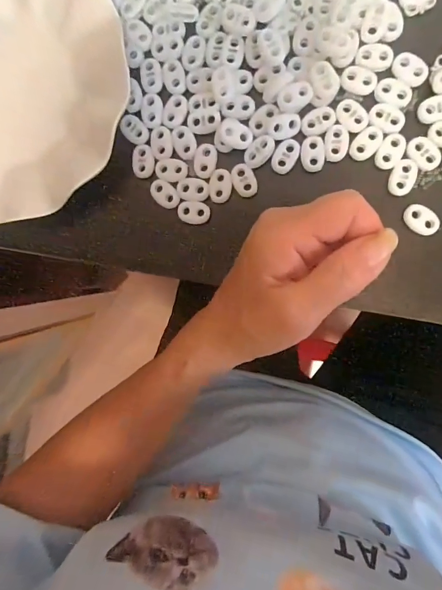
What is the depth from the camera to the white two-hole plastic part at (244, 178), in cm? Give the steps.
Opposite edges: (244, 163), (244, 197)
Physical size across the view ≈ 2.3 cm
Apparent size = 197 - 163 = 34 px
Focal length ≈ 360 px
Distance = focal length · physical size / apparent size = 360 · 2.3 / 34 = 24.4 cm
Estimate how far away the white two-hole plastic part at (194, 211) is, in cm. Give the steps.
Opposite edges: (177, 213), (210, 213)
Physical size across the view ≈ 2.3 cm
Apparent size = 210 - 177 = 33 px
Distance = focal length · physical size / apparent size = 360 · 2.3 / 33 = 25.1 cm
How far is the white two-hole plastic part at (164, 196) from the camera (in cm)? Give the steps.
Opposite edges: (151, 183), (177, 205)
Physical size across the view ≈ 2.4 cm
Apparent size = √((177 - 151)² + (205 - 183)²) = 34 px
Distance = focal length · physical size / apparent size = 360 · 2.4 / 34 = 25.4 cm
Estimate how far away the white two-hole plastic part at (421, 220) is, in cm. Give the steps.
Opposite edges: (403, 220), (439, 220)
Physical size across the view ≈ 2.3 cm
Apparent size = 439 - 403 = 36 px
Distance = focal length · physical size / apparent size = 360 · 2.3 / 36 = 23.0 cm
